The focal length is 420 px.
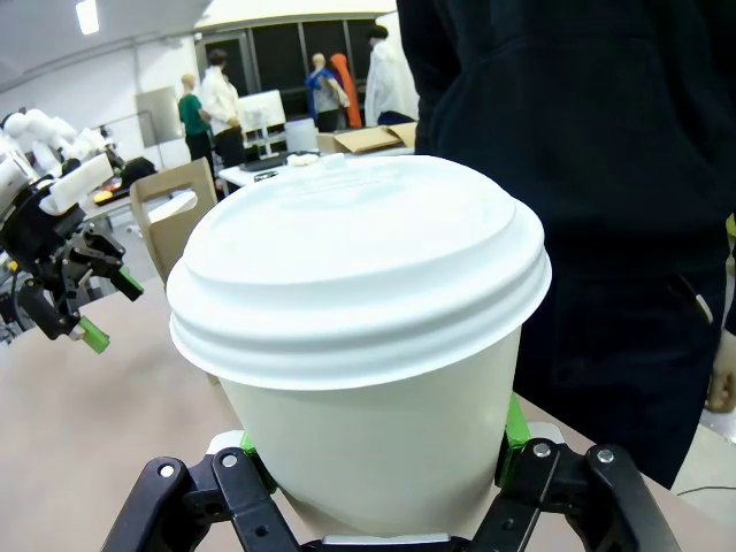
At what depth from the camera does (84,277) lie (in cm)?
37.5

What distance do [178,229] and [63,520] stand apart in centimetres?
33.8

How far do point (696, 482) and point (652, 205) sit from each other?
134.2 centimetres

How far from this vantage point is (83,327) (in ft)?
1.111

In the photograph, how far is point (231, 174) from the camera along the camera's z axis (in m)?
1.724

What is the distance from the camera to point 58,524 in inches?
10.15

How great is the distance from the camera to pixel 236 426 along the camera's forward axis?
1.221 feet

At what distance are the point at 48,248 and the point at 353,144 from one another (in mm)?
1496

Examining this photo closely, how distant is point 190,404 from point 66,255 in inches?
8.05

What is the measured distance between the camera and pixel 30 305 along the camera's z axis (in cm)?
30.0

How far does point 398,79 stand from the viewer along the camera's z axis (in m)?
3.381

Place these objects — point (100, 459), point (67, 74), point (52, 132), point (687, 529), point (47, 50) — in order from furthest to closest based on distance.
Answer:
point (67, 74) → point (47, 50) → point (52, 132) → point (100, 459) → point (687, 529)

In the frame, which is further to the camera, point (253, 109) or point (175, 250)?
point (253, 109)

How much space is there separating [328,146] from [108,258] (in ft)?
4.998

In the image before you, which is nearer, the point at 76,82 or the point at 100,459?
the point at 100,459

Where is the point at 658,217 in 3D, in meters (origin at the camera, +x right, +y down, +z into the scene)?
(0.205, -0.048, 0.244)

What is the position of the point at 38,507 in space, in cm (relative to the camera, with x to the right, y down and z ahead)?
(-32.3, 21.8, 27.2)

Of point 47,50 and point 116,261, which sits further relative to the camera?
point 47,50

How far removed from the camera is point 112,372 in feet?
1.572

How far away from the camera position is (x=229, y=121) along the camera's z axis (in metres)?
3.772

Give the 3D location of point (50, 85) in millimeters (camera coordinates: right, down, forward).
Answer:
(-4525, -2839, 4190)

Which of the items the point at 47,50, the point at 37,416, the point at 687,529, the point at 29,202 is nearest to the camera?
the point at 687,529

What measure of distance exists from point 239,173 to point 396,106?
7.308 ft
